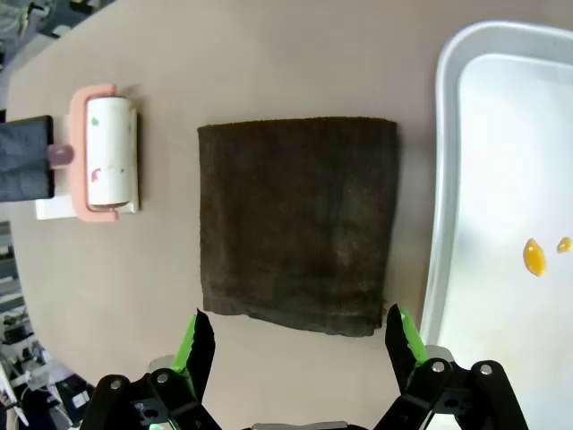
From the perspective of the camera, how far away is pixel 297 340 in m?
0.27

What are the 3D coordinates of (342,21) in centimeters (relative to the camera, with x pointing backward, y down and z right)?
(-21.3, -15.2, 4.2)

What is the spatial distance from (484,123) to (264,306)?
0.716 ft

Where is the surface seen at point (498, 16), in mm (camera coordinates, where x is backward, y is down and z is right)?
(-165, -148, 152)

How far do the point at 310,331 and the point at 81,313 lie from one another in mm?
379

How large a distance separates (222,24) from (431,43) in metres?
0.18

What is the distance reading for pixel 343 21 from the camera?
213mm

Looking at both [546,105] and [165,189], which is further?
[165,189]

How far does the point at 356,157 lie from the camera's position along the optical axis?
0.711 ft

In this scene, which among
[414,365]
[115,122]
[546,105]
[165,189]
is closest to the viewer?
[414,365]

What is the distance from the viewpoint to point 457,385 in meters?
0.08

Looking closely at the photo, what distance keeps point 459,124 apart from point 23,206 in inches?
26.78

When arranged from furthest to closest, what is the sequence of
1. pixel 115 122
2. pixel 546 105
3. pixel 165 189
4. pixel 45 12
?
pixel 45 12, pixel 165 189, pixel 115 122, pixel 546 105

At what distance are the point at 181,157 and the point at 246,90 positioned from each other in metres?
0.09

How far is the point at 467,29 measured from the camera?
156 mm

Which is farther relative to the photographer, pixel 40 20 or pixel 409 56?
pixel 40 20

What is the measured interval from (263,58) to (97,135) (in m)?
0.17

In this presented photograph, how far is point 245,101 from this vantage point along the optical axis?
257 mm

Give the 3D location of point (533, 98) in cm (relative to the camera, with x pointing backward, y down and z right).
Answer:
(-16.7, -8.4, 16.9)

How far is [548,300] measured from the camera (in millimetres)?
181

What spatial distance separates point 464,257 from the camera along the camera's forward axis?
0.670 ft

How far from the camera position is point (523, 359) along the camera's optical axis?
7.60 inches
